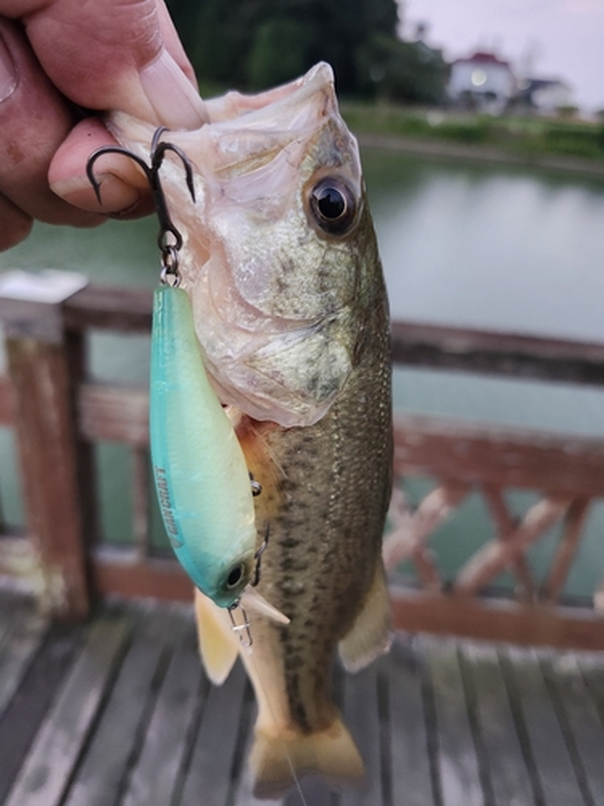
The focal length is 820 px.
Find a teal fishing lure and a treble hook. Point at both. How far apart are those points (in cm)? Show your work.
Teal fishing lure: pixel (197, 432), depth: about 13.1 cm
Treble hook: pixel (153, 186), depth: about 12.8 cm
Offset across the image: about 3.9 cm
Depth offset = 13.1 - 12.8 = 0.3 cm
Total distance = sqrt(offset across the image^2 + depth offset^2) = sqrt(3.9^2 + 0.3^2) = 3.9 cm
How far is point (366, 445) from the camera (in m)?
0.171
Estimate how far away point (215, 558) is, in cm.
13.3
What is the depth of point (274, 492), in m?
0.166
